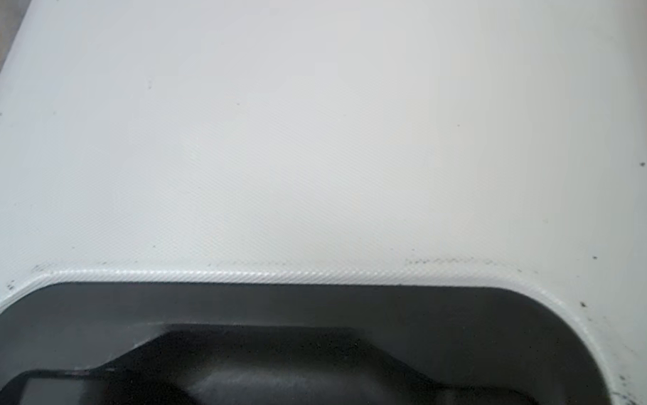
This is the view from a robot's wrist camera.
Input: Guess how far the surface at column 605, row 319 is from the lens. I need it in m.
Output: ~0.129m
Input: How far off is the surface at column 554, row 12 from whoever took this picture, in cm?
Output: ~16.8cm
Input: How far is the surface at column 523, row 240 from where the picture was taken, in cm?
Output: ~14.1cm
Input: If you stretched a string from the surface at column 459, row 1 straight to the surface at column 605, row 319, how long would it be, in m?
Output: ~0.118m
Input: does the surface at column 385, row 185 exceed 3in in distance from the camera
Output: yes
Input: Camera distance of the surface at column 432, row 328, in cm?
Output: ~14.0cm
